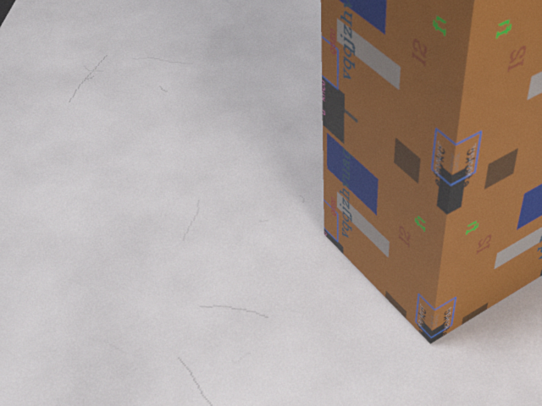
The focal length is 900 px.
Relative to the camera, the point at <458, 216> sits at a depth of 30 cm.
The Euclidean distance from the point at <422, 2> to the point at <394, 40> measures 2 cm.
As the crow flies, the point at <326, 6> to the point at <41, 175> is 18 cm.
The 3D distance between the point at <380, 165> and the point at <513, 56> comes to 7 cm.
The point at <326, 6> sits 30 cm from the camera.
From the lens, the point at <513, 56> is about 26 cm away.
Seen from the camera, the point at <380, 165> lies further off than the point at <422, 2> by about 6 cm.
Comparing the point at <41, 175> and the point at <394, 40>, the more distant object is the point at <41, 175>.
